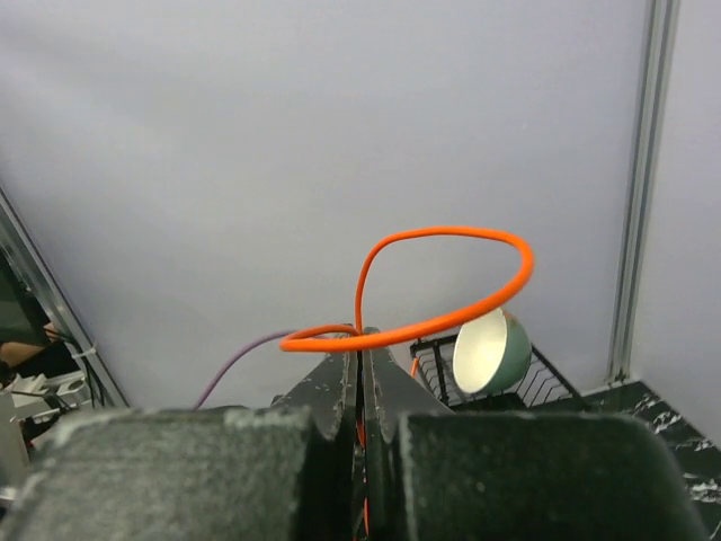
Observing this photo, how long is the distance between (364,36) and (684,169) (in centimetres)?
55.5

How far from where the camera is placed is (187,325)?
781mm

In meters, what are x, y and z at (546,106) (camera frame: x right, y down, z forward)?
(0.299, -0.277, 0.719)

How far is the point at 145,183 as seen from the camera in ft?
2.181

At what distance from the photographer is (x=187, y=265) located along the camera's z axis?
733 mm

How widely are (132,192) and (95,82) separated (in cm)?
15.4

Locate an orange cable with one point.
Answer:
[442,282]

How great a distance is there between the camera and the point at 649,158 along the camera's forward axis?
766 millimetres

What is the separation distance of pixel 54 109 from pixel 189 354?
44.0cm

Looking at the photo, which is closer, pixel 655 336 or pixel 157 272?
pixel 157 272

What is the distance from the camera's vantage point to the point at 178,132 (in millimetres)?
642

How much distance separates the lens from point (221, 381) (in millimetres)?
844

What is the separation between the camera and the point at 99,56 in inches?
23.04

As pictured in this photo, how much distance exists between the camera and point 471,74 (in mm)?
678

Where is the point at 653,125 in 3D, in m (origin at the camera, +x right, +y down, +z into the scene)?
(0.491, -0.254, 0.741)

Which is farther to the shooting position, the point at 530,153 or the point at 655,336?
the point at 655,336

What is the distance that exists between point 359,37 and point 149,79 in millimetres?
301

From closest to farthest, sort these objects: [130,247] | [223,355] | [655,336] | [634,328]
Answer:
1. [130,247]
2. [223,355]
3. [655,336]
4. [634,328]
